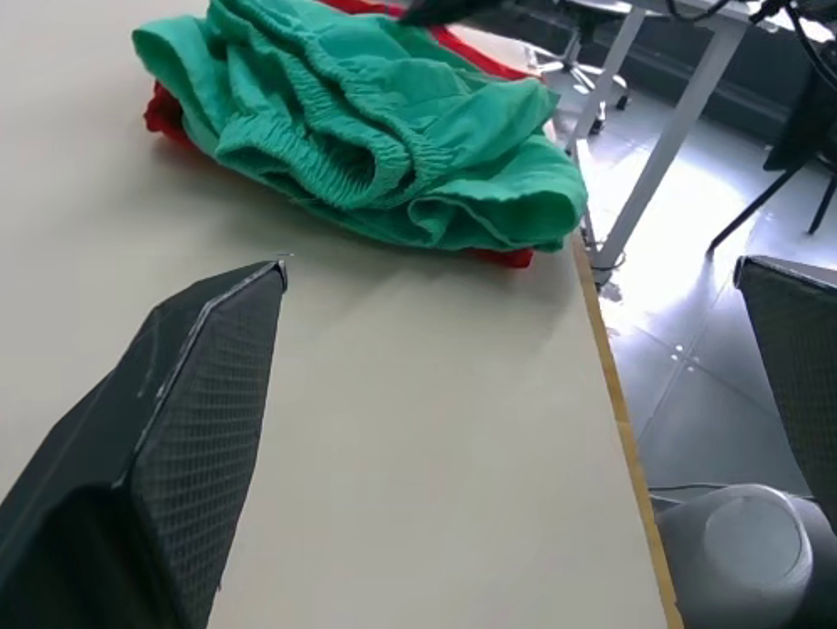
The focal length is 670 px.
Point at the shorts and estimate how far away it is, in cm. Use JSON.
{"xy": [373, 111], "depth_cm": 30.7}
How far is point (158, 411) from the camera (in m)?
0.061
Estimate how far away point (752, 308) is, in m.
0.098
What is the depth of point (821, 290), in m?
0.080
